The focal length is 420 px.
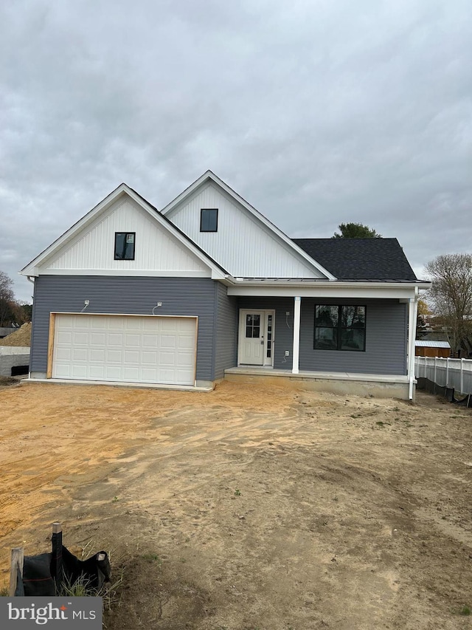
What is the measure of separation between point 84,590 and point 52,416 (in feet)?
23.1

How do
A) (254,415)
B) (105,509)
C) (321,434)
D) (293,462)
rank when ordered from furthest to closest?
1. (254,415)
2. (321,434)
3. (293,462)
4. (105,509)

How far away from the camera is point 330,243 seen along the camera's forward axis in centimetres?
1745

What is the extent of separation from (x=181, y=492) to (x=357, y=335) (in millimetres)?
11176

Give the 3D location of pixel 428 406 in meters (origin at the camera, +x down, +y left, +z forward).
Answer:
(2.78, -5.84, 12.76)

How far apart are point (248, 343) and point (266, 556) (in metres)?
12.2

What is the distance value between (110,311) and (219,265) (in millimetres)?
3792

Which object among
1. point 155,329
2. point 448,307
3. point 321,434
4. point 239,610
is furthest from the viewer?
point 448,307

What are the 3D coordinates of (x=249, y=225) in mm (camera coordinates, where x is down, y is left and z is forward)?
(-3221, -492, 15156)

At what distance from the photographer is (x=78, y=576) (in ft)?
9.02

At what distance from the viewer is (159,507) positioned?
14.0ft

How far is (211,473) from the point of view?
17.5 feet

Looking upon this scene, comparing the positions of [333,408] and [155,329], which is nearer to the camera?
[333,408]

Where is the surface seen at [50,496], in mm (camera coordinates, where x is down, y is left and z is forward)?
(1998, 2043, 4625)

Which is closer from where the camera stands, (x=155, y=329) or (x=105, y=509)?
(x=105, y=509)

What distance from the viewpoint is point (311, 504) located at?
14.7 feet

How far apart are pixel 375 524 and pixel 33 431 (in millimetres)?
6220

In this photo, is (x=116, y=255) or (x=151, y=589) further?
(x=116, y=255)

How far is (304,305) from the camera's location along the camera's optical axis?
14977 mm

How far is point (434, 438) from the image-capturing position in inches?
321

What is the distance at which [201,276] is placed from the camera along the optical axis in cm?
1282

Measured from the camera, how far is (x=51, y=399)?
10.7m

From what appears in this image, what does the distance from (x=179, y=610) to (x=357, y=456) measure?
4346 millimetres
